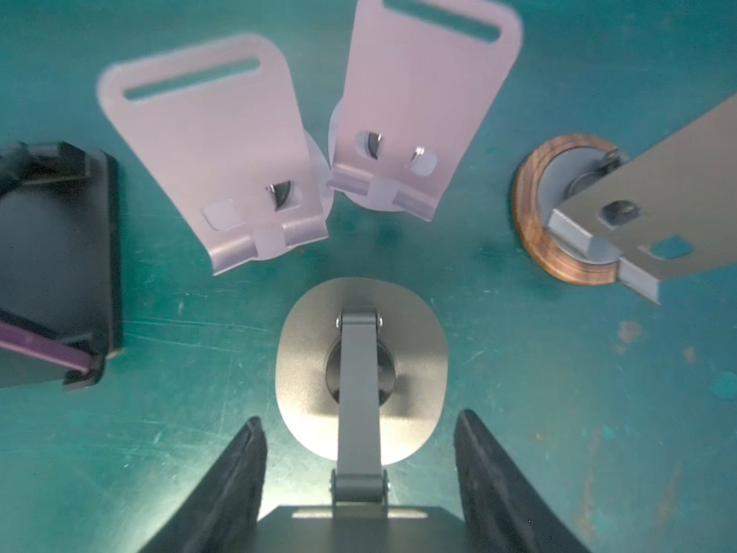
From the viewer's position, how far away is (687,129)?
4.57 inches

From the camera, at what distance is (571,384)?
0.202 metres

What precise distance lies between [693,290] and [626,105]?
126 mm

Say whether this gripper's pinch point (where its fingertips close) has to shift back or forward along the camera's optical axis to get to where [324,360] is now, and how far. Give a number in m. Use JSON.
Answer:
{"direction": "forward", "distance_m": 0.050}

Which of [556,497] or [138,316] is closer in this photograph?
[138,316]

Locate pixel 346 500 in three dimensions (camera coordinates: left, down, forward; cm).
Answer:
(0.7, 6.0, 9.4)

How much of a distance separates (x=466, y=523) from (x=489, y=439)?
0.021m

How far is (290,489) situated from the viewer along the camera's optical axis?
177 mm

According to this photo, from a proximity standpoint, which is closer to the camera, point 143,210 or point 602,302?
point 143,210

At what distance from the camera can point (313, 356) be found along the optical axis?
147 mm

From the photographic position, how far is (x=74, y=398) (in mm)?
166

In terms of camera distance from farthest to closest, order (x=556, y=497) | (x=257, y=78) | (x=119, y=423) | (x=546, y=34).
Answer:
(x=546, y=34) > (x=556, y=497) > (x=119, y=423) > (x=257, y=78)

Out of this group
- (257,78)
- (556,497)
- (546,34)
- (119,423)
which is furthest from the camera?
(546,34)

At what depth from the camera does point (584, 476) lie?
199 mm

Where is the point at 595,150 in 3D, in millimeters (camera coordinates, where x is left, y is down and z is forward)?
(-148, -78, 206)

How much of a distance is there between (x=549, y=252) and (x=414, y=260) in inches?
3.28

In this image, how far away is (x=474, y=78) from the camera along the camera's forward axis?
0.379 feet

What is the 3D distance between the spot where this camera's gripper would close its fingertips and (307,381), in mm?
54

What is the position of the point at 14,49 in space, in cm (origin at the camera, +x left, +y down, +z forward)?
(22.5, -13.4, 17.5)

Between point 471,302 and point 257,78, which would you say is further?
point 471,302

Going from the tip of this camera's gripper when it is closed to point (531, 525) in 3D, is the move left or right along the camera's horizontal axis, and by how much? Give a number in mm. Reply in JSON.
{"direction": "right", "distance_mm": 36}

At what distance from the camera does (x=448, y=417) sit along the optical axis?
191 mm

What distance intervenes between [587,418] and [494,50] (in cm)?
20.2

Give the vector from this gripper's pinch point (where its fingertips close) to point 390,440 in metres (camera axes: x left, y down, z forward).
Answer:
(-0.016, 0.025, 0.049)

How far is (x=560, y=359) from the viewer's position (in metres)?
0.202

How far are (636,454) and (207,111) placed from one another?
283mm

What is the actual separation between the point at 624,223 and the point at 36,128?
0.332m
